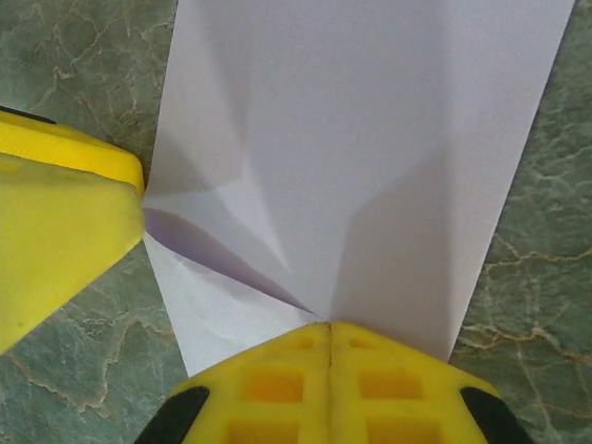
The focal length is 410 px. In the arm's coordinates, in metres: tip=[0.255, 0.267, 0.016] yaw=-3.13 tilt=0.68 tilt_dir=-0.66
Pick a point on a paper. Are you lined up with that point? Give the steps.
Paper: pixel (354, 84)
Going straight down, the gripper lands at: (338, 340)
Gap right in the picture ≈ 0.005 m
Gap up in the picture ≈ 0.058 m
Picture right, in the arm's axes = (cos(yaw), sin(yaw)) = (cos(-3.13), sin(-3.13)) = (-1.000, -0.012)
Picture up, in the arm's axes = (-sin(yaw), cos(yaw)) = (0.012, -1.000)
Move = gap right * picture right + gap up * picture up = 0.005 * (-1.000, -0.012) + 0.058 * (0.012, -1.000) = (-0.004, -0.058) m
Goal = tip + move = (0.255, 0.267) + (-0.004, -0.058) = (0.251, 0.209) m
Length of the move = sqrt((-0.004)^2 + (-0.058)^2) = 0.058 m
Lined up (within 0.02 m)? 0.058 >= 0.02, so no
